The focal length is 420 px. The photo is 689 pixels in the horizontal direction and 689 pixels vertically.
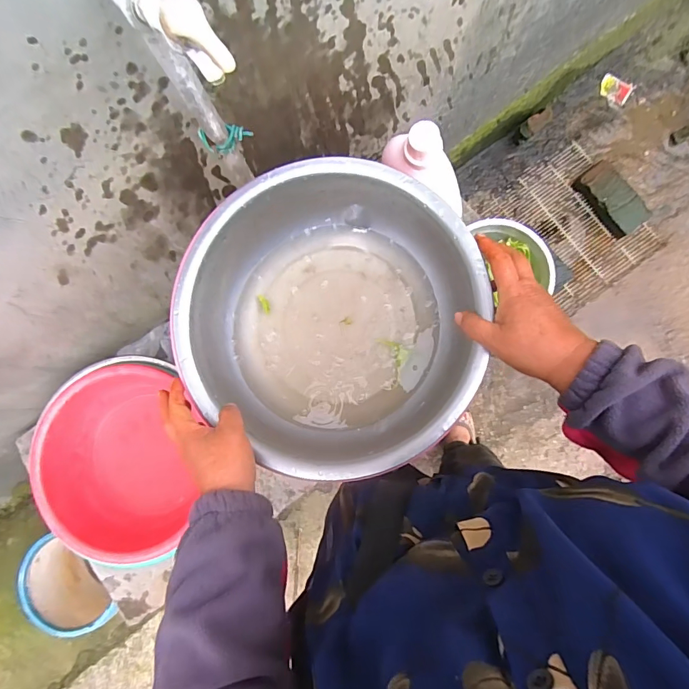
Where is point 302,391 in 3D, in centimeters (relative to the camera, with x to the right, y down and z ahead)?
(-5.5, 6.1, 54.5)

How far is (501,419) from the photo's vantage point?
1305mm

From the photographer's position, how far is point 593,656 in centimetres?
17.1

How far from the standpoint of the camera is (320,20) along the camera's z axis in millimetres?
517

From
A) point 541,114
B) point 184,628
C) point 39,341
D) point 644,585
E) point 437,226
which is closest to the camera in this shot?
point 644,585

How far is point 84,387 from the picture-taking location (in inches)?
31.34

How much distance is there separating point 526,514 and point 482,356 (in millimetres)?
198

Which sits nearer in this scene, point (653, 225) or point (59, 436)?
point (59, 436)

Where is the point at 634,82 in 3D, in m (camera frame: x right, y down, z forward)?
(0.967, -0.873, 1.401)

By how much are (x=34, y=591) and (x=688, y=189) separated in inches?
90.11

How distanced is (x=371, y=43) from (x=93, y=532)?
1031mm

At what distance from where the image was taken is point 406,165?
2.252 feet

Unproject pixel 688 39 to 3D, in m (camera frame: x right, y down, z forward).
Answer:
(1.144, -1.013, 1.395)

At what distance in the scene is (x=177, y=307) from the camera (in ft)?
1.539

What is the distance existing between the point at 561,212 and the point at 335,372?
47.30 inches

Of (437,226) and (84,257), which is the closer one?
(437,226)

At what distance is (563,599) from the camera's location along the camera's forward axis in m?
0.204

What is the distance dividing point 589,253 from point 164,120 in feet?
4.366

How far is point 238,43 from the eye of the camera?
0.466 m

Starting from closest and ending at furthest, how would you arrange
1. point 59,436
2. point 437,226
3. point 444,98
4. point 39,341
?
point 437,226
point 39,341
point 59,436
point 444,98

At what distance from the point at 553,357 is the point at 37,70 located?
51.9 centimetres

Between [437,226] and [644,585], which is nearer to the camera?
[644,585]

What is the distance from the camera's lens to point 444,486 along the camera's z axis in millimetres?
373
